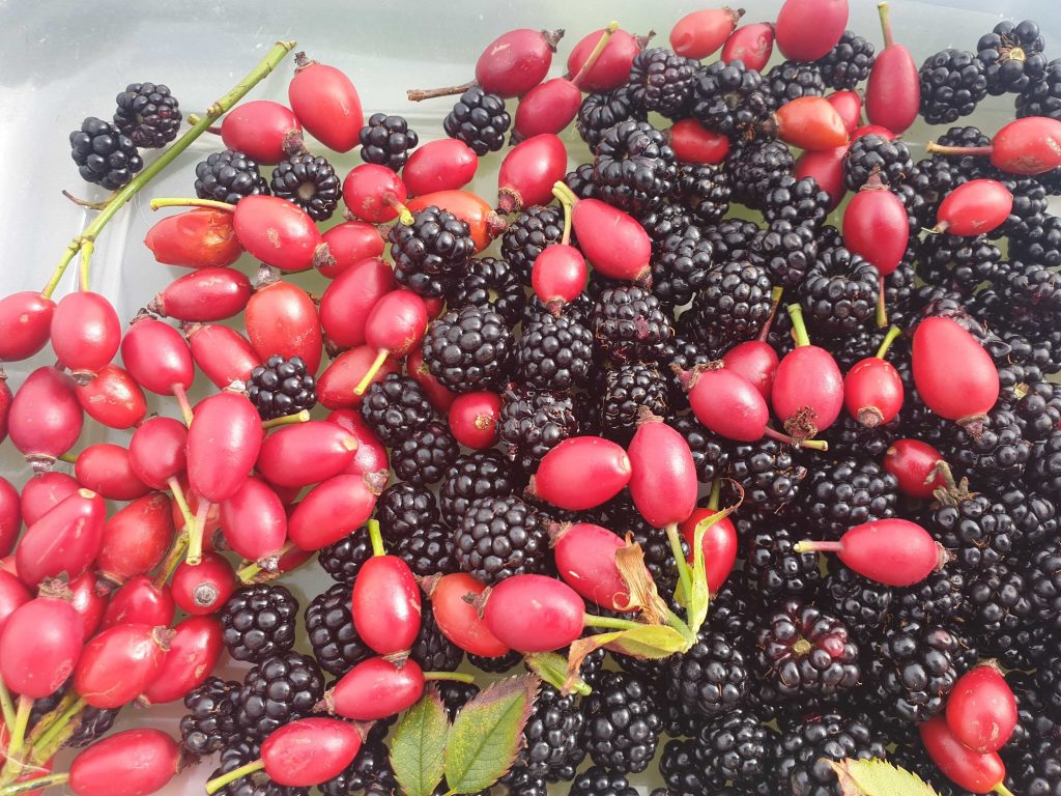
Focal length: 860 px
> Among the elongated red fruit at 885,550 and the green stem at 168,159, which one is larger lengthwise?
green stem
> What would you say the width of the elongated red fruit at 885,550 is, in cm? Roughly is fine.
1
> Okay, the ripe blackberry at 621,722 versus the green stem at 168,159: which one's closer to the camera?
ripe blackberry
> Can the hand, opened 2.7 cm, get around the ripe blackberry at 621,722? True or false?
True.
